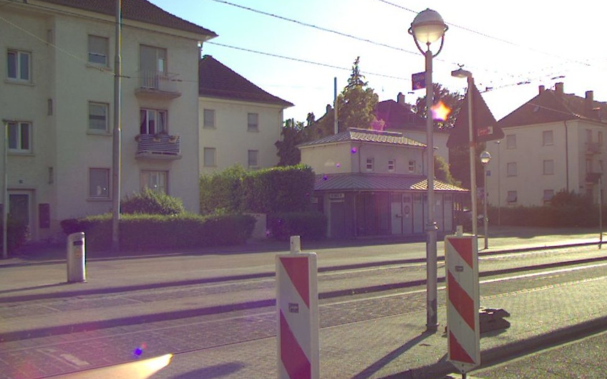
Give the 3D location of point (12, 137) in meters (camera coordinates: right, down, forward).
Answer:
(-12.25, -2.10, 25.85)

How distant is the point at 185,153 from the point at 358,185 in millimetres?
9015

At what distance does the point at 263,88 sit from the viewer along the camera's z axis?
5232 cm

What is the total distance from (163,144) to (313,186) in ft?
26.0

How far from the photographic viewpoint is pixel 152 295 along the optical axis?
11.8m

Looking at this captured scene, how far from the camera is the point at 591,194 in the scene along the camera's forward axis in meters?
53.2

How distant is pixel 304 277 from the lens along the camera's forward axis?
1461 cm

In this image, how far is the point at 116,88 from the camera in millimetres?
28154

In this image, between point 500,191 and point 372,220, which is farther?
point 500,191

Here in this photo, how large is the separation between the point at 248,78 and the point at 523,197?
1258 inches

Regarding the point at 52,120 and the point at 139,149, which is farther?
the point at 139,149

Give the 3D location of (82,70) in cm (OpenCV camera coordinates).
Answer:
(-976, -505, 2723)

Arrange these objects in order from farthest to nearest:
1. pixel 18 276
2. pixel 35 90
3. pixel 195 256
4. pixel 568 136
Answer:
pixel 568 136 → pixel 35 90 → pixel 195 256 → pixel 18 276

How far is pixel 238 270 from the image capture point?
1555 centimetres

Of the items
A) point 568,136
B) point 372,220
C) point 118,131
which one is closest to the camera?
point 118,131

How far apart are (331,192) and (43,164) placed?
14.9 metres

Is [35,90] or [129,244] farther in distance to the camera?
[35,90]

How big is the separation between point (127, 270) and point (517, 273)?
991 cm

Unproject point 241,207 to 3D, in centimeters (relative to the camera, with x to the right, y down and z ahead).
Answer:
(-346, 96, 3392)

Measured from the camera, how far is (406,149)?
38.8 m

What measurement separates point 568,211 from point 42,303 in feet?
163

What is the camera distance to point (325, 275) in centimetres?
1490

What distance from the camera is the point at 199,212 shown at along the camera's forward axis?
3106cm
